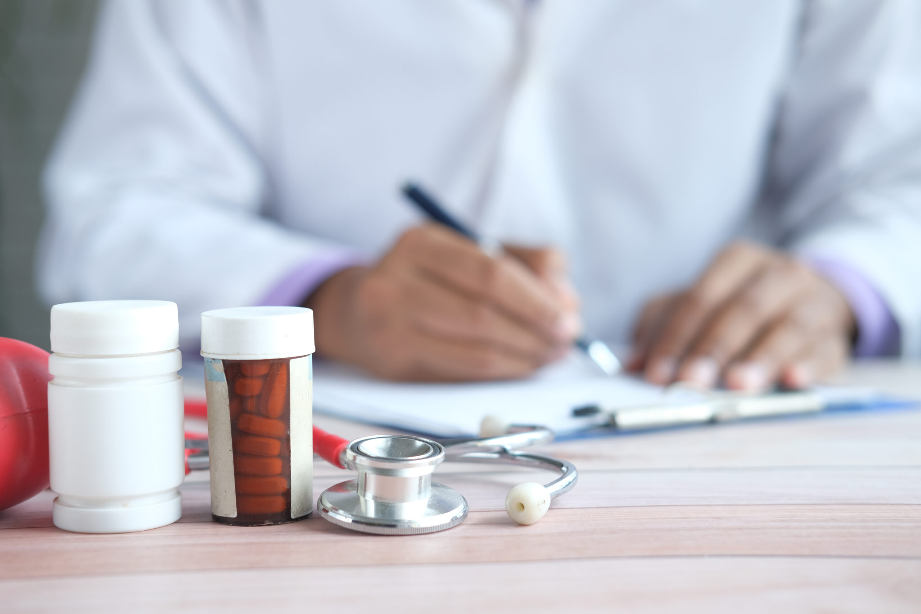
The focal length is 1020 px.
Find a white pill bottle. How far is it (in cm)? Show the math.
Pixel: (116, 416)
Opposite edges: (114, 302), (116, 532)
Apparent span = √((116 - 114)² + (532 - 302)²) = 230 px
Actual span ≈ 6.5 cm
Distance = focal length · actual span / apparent span = 1020 · 6.5 / 230 = 28.8 cm
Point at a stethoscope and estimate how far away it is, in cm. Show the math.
Pixel: (413, 486)
Opposite edges: (191, 467), (576, 475)
Apparent span = √((576 - 191)² + (475 - 467)²) = 385 px
Actual span ≈ 11.3 cm
Distance = focal length · actual span / apparent span = 1020 · 11.3 / 385 = 29.9 cm
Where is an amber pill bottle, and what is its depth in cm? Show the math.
Pixel: (259, 413)
Opposite edges: (257, 307), (262, 524)
Apparent span = √((262 - 257)² + (524 - 307)²) = 217 px
Actual span ≈ 6.3 cm
Distance = focal length · actual span / apparent span = 1020 · 6.3 / 217 = 29.6 cm
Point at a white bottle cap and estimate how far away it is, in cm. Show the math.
Pixel: (114, 328)
Opposite edges: (51, 328), (178, 326)
Apparent span = √((178 - 51)² + (328 - 326)²) = 127 px
Actual span ≈ 3.5 cm
Distance = focal length · actual span / apparent span = 1020 · 3.5 / 127 = 28.1 cm
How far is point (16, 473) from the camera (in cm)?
29.7
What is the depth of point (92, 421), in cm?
28.4
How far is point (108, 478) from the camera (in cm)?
28.6
